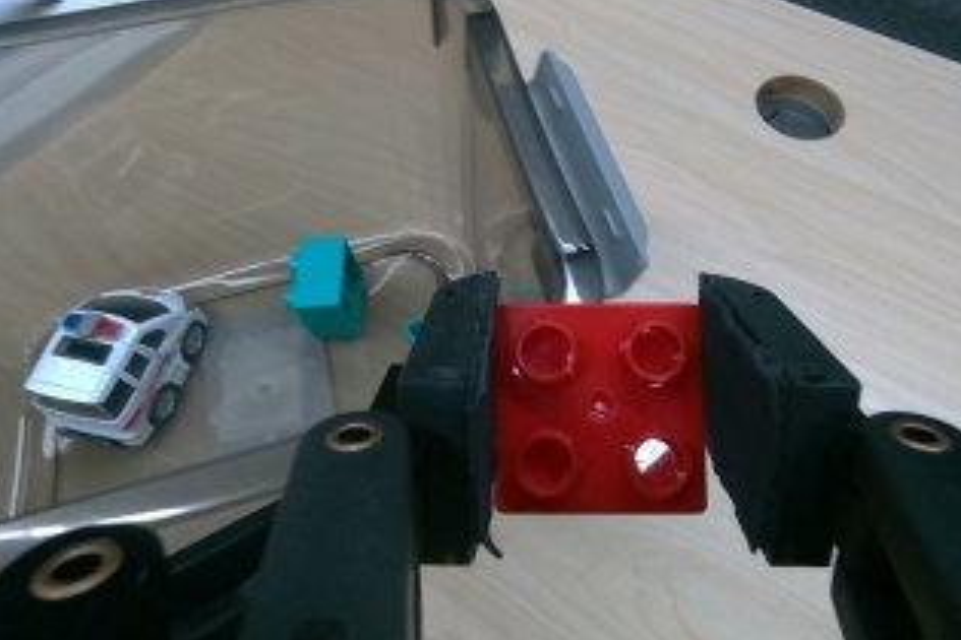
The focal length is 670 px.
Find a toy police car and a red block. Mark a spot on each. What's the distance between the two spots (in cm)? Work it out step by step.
Toy police car: at (120, 358), depth: about 24.2 cm
Red block: at (599, 409), depth: about 9.4 cm
Offset in the image plane: about 16.3 cm
Depth offset = 24.2 - 9.4 = 14.8 cm
Straight-line distance = sqrt(offset in the image plane^2 + depth offset^2) = sqrt(16.3^2 + 14.8^2) = 22.0 cm
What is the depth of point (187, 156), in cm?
26.1
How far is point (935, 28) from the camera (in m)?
1.357
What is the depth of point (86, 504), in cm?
13.1
